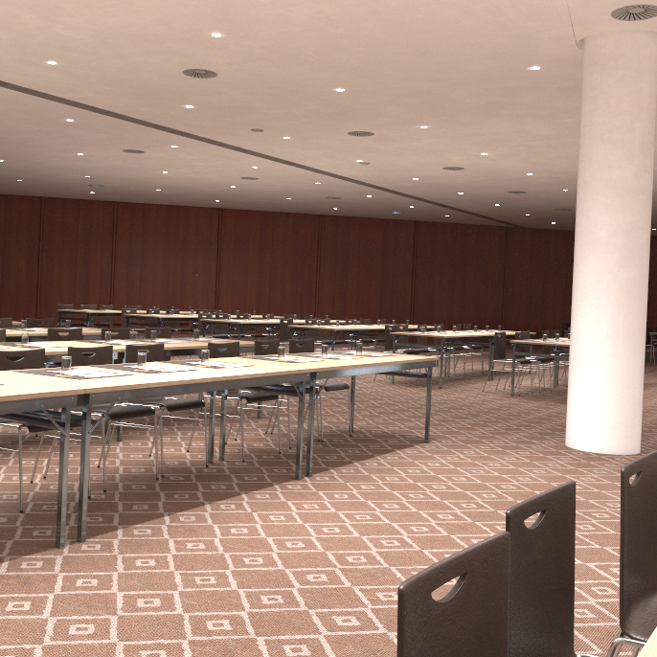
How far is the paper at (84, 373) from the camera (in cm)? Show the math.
Endpoints: (46, 373), (123, 373)
Physical span ≈ 47.1 cm
Span in pixels = 123 - 46 = 77 px
Focal length ≈ 850 px
Distance = focal length * physical span / span in pixels = 850 * 47.1 / 77 = 519.9 cm
